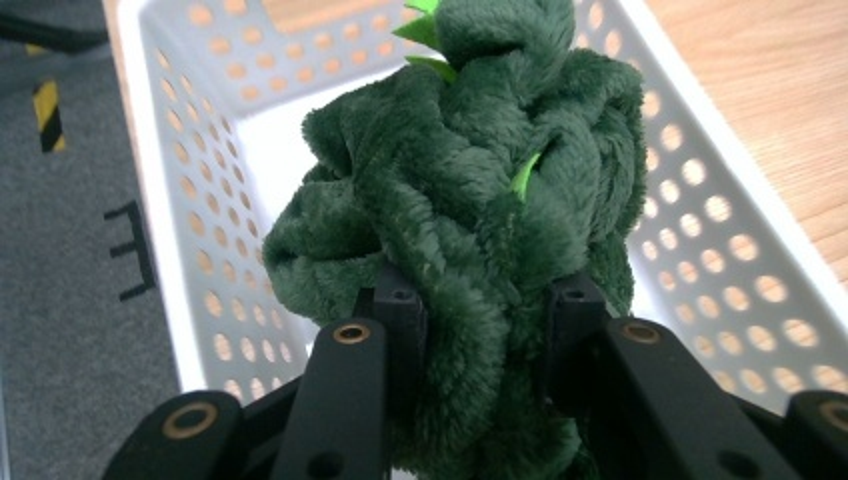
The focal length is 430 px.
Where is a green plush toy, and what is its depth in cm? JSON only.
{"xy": [475, 181], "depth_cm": 7.4}
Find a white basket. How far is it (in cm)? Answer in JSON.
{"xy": [231, 65], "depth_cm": 19.3}
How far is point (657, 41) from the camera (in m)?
0.141
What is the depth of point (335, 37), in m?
0.199
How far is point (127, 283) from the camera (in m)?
0.834
